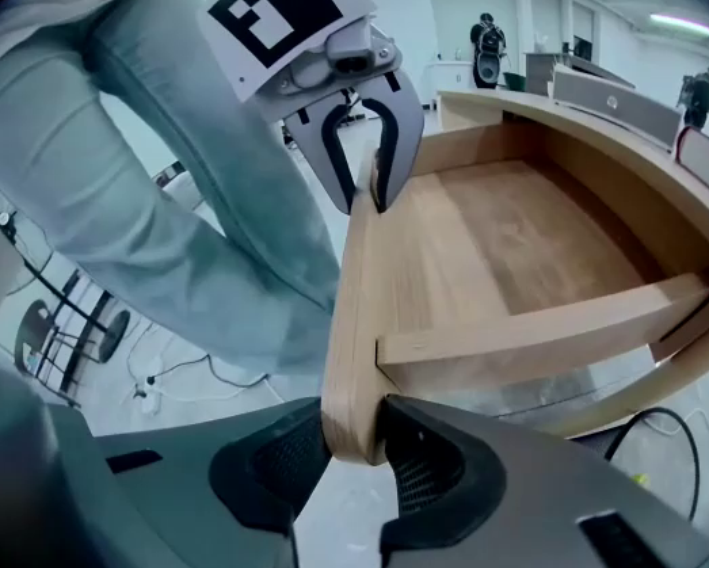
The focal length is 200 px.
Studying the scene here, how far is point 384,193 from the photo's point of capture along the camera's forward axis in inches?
6.36

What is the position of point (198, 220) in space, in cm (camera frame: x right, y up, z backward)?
(-21.1, 8.9, -23.6)

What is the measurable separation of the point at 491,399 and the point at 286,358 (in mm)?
420

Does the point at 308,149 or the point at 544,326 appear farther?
the point at 308,149

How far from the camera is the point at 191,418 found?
1.480ft

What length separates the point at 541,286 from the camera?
13.6 cm

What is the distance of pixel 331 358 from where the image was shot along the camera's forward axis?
0.09 m

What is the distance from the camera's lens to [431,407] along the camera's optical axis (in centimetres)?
7.8

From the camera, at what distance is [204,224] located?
24.0cm

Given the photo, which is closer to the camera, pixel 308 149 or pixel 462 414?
pixel 462 414

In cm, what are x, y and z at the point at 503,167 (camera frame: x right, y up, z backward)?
(24.0, 19.4, -26.7)

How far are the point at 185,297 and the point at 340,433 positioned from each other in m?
0.25

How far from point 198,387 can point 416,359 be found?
74.6cm

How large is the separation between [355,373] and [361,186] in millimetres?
157

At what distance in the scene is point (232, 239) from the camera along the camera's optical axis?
279mm

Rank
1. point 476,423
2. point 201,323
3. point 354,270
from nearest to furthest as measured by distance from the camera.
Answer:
point 476,423
point 354,270
point 201,323

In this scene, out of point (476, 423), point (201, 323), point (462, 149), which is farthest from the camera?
point (462, 149)

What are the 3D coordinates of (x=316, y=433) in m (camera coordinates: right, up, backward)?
(-0.017, -0.064, -0.075)

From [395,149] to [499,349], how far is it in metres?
0.15

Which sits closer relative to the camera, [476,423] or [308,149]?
[476,423]

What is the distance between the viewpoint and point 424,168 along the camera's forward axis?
0.31 metres

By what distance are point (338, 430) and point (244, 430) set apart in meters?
0.04

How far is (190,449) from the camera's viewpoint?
0.128 ft
